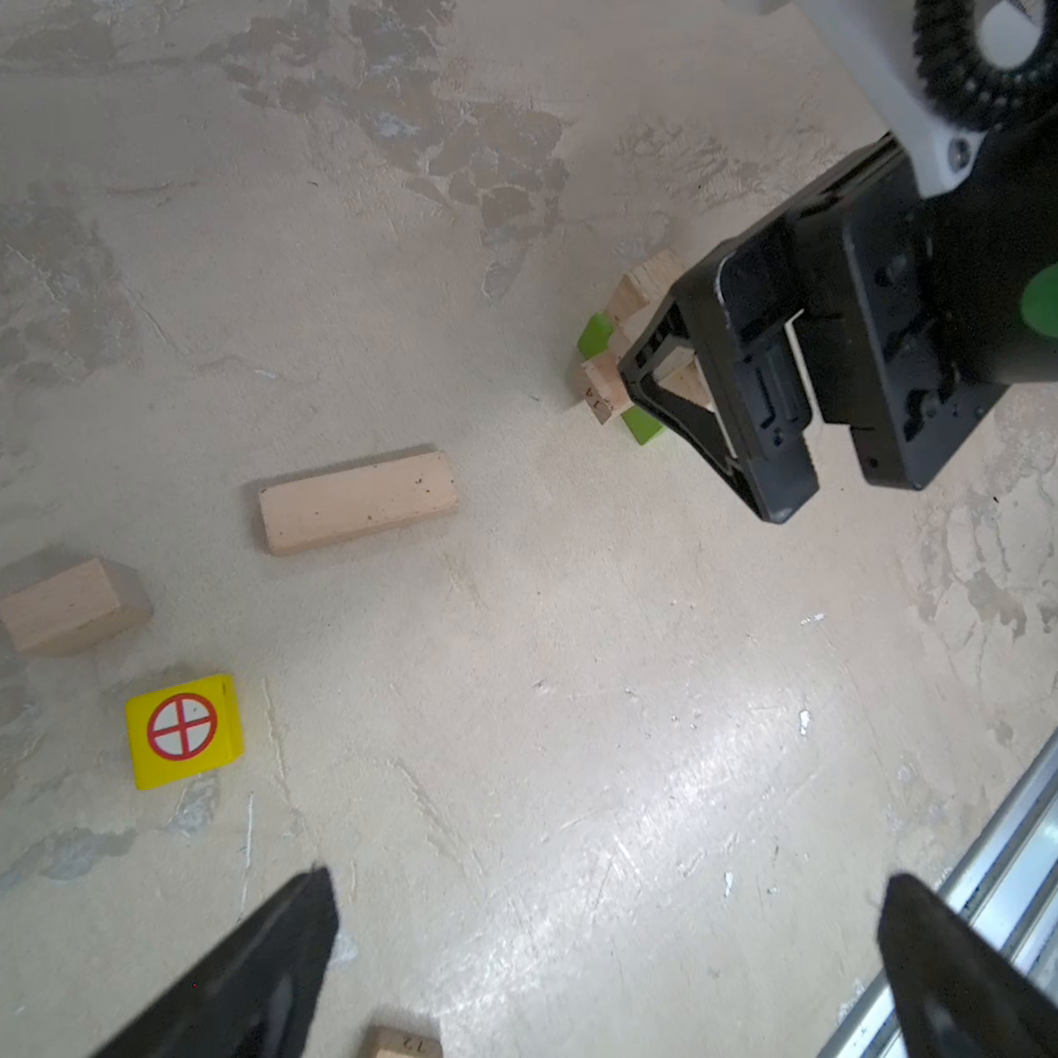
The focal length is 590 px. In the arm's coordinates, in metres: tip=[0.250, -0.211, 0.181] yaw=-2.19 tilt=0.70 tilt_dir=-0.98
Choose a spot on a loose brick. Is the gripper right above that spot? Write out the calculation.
Loose brick: at (355, 499)
Going straight down, the gripper lands at: (486, 711)
Error right in the picture ≈ -0.056 m
Error up in the picture ≈ 0.083 m
Picture right, in the arm's axes = (cos(yaw), sin(yaw)) = (cos(-2.19), sin(-2.19)) = (-0.580, -0.814)
Picture up, in the arm's axes = (-sin(yaw), cos(yaw)) = (0.814, -0.580)
Move = error right × picture right + error up × picture up = -0.056 × (-0.580, -0.814) + 0.083 × (0.814, -0.580) = (0.100, -0.003) m
Goal = tip + move = (0.250, -0.211) + (0.100, -0.003) = (0.350, -0.214) m
Length of the move = √(0.100² + (-0.003)²) = 0.100 m
Lined up (within 0.02 m)? 0.100 ≥ 0.02, so no
